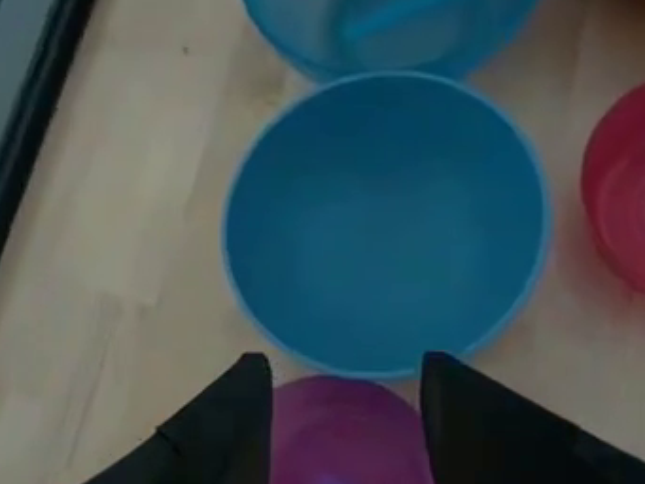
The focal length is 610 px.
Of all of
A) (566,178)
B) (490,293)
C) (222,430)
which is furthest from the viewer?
(566,178)

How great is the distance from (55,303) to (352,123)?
9.03 inches

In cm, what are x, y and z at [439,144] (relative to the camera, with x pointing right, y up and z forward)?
(6.1, 5.1, 32.7)

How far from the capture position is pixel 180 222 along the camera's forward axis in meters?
0.397

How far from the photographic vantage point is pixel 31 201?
42.8cm

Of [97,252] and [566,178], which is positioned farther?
[97,252]

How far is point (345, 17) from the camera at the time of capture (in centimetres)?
40.0

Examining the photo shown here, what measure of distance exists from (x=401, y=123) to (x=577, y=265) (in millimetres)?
122

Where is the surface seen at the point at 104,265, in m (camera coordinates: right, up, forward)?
(-0.144, -0.016, 0.398)

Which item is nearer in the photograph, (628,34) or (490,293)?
(490,293)

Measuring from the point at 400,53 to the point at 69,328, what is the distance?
0.275 m

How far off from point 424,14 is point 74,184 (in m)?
0.261

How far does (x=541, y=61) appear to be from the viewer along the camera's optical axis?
1.235 feet

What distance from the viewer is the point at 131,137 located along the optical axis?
0.427 meters

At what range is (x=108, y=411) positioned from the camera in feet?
1.200

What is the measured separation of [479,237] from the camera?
32.9 cm

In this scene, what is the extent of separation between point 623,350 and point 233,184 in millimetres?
216

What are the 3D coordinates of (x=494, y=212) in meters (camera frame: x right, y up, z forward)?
(0.087, 0.015, 0.315)

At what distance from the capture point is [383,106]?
0.323 meters

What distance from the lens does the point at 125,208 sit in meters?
0.409

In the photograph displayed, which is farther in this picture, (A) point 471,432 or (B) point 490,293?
(B) point 490,293

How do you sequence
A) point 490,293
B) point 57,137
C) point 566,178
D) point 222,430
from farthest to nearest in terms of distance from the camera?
point 57,137 > point 566,178 > point 490,293 > point 222,430

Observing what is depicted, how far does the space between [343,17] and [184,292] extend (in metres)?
0.202
